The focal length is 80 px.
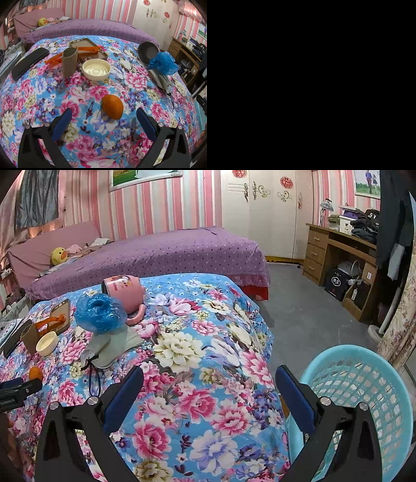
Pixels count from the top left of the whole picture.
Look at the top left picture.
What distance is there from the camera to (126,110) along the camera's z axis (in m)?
0.12

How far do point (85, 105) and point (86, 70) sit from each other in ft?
0.25

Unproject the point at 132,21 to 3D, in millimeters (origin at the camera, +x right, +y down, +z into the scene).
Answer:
(787, -1754, 1573)

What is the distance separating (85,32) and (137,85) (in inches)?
33.04

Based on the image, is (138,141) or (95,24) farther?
(95,24)

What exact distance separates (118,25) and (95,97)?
1208 millimetres

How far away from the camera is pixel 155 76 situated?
0.17 m

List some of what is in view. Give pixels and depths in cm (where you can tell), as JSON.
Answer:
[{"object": "brown cardboard tube", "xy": [69, 61], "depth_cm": 13.0}, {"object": "phone case", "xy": [82, 43], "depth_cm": 25.1}, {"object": "cream bowl", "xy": [96, 69], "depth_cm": 17.5}, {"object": "orange fruit", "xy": [112, 106], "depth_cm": 10.7}, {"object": "black phone", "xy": [29, 62]}, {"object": "blue plastic bag", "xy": [162, 63], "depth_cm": 15.0}]

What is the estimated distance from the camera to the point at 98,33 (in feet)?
2.40

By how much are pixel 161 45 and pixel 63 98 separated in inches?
117.48

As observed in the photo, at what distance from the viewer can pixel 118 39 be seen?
0.984 ft

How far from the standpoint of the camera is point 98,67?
177 mm

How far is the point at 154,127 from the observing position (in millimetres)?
62

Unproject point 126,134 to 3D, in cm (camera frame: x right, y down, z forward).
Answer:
(3.3, 7.3, 9.8)

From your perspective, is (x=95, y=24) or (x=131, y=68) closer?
(x=131, y=68)

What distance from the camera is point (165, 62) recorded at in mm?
142

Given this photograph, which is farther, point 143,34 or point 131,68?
point 143,34

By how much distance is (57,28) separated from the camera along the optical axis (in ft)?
2.21
